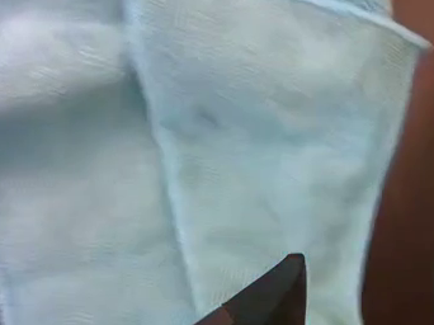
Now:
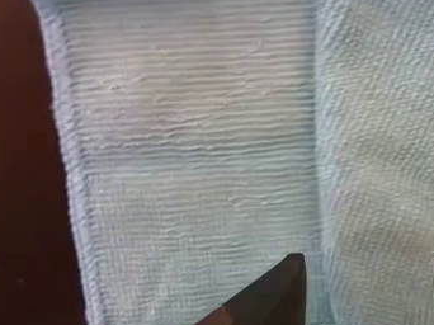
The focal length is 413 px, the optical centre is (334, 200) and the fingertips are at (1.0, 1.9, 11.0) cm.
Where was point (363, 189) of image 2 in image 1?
[220, 264]
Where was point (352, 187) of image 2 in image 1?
[211, 264]
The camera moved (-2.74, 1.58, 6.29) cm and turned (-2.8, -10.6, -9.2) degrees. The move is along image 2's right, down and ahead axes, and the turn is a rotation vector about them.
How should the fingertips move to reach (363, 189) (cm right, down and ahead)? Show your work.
Same point in image 1: (220, 264)
Lens distortion: small
Without the rotation = (220, 264) rotated by (2.8, 10.6, 9.2) degrees = (292, 229)
Shift in x = 292 - 363 = -71 px
Pixels from centre = 292 - 334 = -42 px
Depth = (focal length * move right - pixels from centre * move ahead) / shift = (413 * (-2.74) - (-42) * 6.29) / (-71) = (-1131.62 - (-264.18)) / (-71) = -867.44 / (-71) = 12.2 cm
Right of the camera = (x - centre x) * depth / focal length = (363 - 334) * 12.2 / 413 = 0.9 cm
Down from the camera = (y - centre y) * depth / focal length = (189 - 200) * 12.2 / 413 = -0.3 cm
From the fingertips = (right, down, depth) - fingertips = (0.9, -0.3, 12.2) - (1.0, 1.9, 11.0) = (-0.1, -2.2, 1.2) cm
Between the fingers? no
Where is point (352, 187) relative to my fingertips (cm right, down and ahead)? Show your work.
Same point in image 1: (211, 264)
Lens distortion: small
Without the rotation = (211, 264) rotated by (2.8, 10.6, 9.2) degrees = (284, 228)
Shift in x = 284 - 352 = -68 px
Pixels from centre = 284 - 334 = -50 px
Depth = (focal length * move right - pixels from centre * move ahead) / shift = (413 * (-2.74) - (-50) * 6.29) / (-68) = (-1131.62 - (-314.5)) / (-68) = -817.12 / (-68) = 12.0 cm
Right of the camera = (x - centre x) * depth / focal length = (352 - 334) * 12.0 / 413 = 0.5 cm
Down from the camera = (y - centre y) * depth / focal length = (187 - 200) * 12.0 / 413 = -0.4 cm
From the fingertips = (right, down, depth) - fingertips = (0.5, -0.4, 12.0) - (1.0, 1.9, 11.0) = (-0.5, -2.3, 1.0) cm
Between the fingers? no
